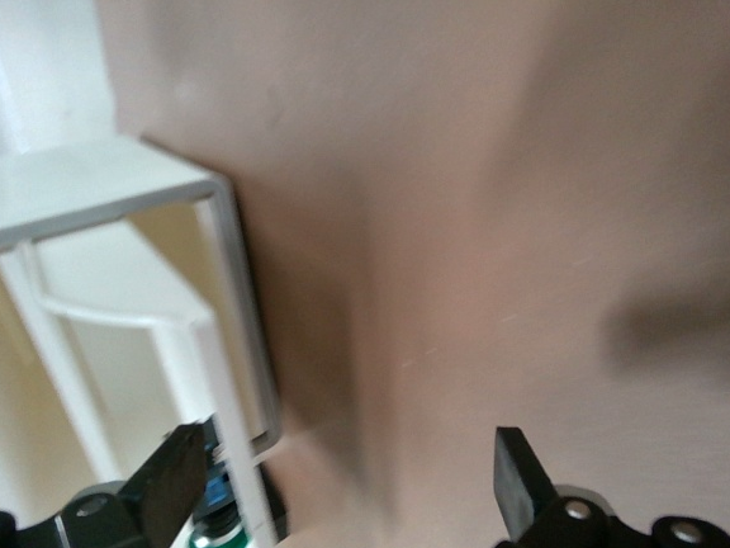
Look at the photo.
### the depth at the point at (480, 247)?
It's roughly 7.5 in from the lens.

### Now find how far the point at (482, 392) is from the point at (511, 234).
Approximately 3.1 in.

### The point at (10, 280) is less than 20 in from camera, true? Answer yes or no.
Yes

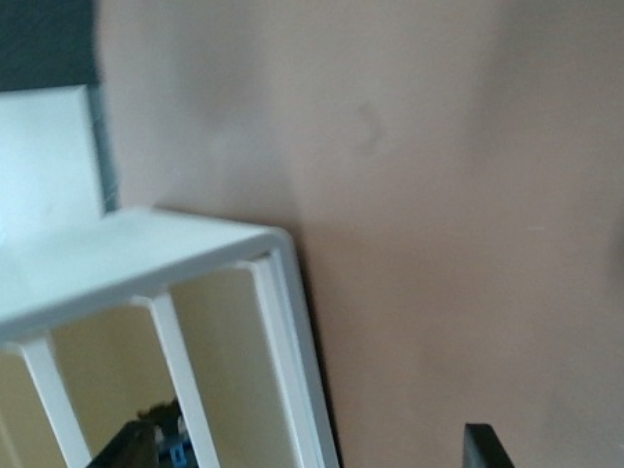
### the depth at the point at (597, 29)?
It's roughly 6.2 in from the lens.

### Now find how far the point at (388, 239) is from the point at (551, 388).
Approximately 4.1 in.

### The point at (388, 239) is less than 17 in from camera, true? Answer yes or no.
Yes

